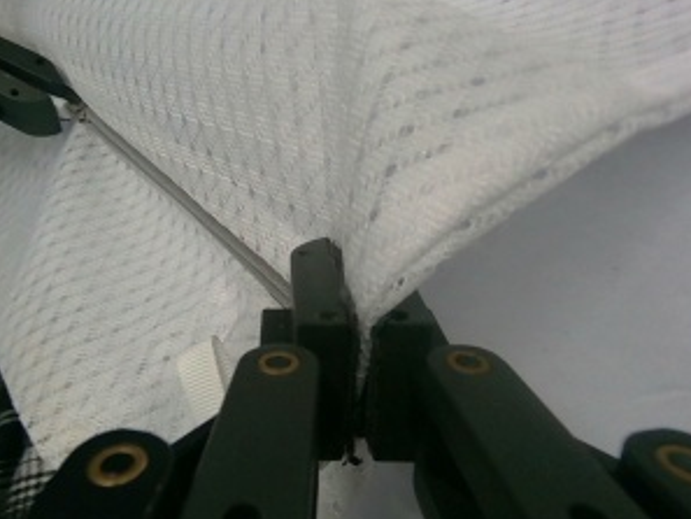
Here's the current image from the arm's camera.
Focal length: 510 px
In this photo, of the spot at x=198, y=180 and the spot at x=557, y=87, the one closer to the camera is the spot at x=557, y=87.
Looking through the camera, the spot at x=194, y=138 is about 17 centimetres away.
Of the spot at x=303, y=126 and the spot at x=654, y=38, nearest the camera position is the spot at x=654, y=38.
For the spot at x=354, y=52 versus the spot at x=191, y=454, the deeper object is the spot at x=354, y=52.
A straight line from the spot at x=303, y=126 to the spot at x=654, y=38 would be 8 centimetres long.
